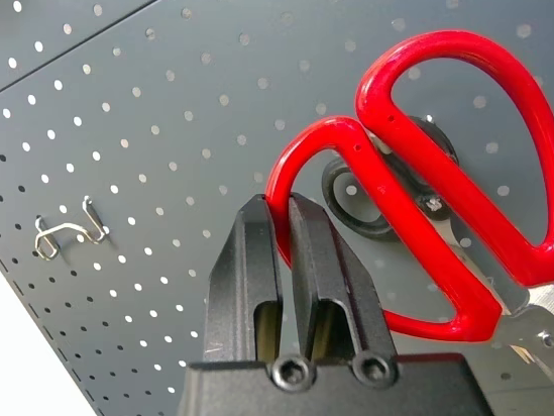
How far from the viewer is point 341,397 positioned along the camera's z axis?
0.201 ft

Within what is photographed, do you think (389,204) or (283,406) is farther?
(389,204)

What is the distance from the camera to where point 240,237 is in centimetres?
10.4

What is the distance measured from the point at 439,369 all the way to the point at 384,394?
0.011 m

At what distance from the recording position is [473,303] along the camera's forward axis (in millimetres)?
116

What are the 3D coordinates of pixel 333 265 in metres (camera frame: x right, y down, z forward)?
(0.013, 0.013, 0.093)

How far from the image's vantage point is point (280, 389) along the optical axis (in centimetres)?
6.2

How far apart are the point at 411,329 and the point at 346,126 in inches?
2.64

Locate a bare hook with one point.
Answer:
[67, 225]

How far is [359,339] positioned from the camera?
7.6 centimetres

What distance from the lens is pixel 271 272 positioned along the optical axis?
9.0cm

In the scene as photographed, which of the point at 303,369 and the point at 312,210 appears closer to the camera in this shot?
the point at 303,369

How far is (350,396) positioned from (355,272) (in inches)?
1.33

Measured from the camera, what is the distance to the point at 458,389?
0.062 meters

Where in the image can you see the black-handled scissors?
(344, 218)

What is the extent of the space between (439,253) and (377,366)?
0.201 feet

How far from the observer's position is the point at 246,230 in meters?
0.105

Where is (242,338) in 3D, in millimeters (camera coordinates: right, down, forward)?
(-7, 25, 76)
